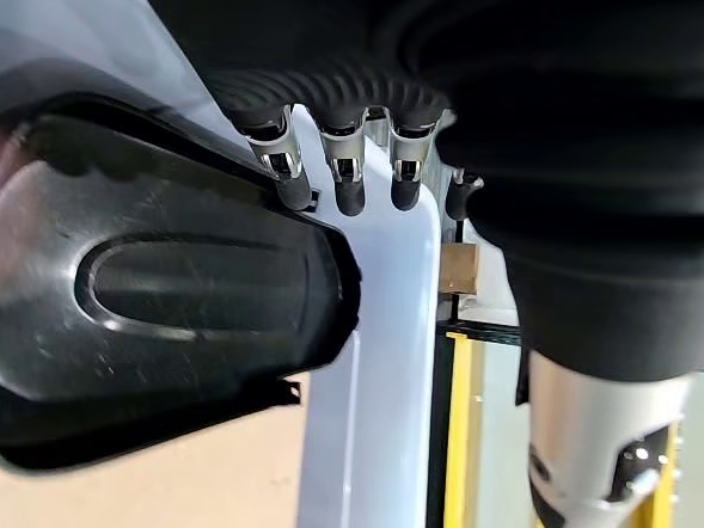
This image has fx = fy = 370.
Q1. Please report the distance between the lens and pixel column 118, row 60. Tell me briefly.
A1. Estimated at 16.1 cm.

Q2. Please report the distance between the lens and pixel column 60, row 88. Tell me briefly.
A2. Estimated at 16.9 cm.

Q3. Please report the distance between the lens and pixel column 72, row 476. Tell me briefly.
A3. Estimated at 17.5 cm.

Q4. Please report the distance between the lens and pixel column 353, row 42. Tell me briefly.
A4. Estimated at 6.7 cm.

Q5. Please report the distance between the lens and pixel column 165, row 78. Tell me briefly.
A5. Estimated at 17.6 cm.

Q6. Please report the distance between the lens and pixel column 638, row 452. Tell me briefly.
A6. Estimated at 6.9 cm.

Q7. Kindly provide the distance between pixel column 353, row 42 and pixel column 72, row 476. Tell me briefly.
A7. Straight line: 21.9 cm.

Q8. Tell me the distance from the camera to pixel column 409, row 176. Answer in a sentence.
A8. It's roughly 17.2 cm from the lens.

